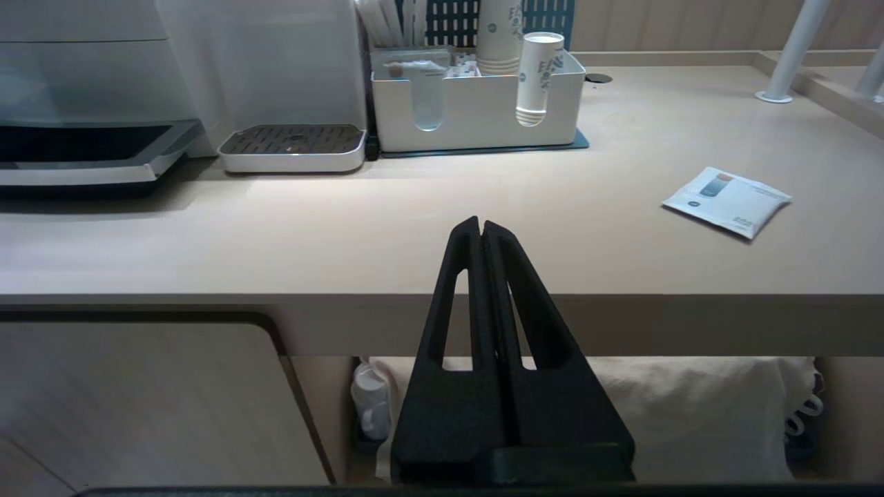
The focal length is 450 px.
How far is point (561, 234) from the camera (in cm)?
47.9
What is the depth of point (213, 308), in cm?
43.8
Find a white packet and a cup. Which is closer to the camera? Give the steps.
White packet: pixel (726, 199), depth: about 51.7 cm
Cup: pixel (541, 63), depth: about 57.5 cm
Compare the depths: 51.7 < 57.5
Closer: white packet
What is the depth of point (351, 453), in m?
0.771
